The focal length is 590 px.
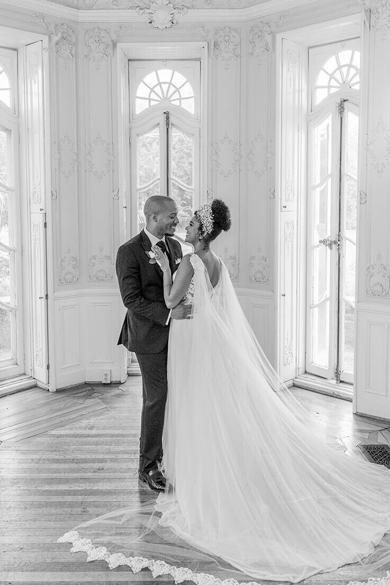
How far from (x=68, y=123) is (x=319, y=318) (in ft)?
9.73

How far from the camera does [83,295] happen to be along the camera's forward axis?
5609 mm

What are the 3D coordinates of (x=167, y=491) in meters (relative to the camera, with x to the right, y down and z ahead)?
(-0.16, 1.12, 3.46)

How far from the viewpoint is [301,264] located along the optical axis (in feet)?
18.5

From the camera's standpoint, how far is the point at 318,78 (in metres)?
5.38

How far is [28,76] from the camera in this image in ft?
17.3

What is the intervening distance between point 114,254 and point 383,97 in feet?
8.96

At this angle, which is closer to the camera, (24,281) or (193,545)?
(193,545)

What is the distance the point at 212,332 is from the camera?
333cm

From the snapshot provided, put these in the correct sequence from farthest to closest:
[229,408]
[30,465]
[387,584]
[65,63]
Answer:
[65,63] → [30,465] → [229,408] → [387,584]

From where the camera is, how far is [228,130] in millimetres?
5405

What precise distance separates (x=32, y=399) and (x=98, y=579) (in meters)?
2.74

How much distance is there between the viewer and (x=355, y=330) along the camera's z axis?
4.95 m

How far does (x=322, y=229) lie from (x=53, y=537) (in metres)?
3.60

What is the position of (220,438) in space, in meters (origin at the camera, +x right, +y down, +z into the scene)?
(0.13, 0.75, 3.16)

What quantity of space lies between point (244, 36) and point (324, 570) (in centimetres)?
439

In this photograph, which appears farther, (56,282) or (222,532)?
(56,282)

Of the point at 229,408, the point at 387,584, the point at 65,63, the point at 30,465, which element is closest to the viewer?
the point at 387,584

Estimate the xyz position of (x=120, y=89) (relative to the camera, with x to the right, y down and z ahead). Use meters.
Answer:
(-0.69, -1.88, 5.37)

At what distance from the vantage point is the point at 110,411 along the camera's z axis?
4.98 meters

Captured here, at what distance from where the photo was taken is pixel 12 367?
5.74 metres

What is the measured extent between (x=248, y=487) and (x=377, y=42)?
346 cm

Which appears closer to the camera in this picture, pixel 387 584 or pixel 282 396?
pixel 387 584
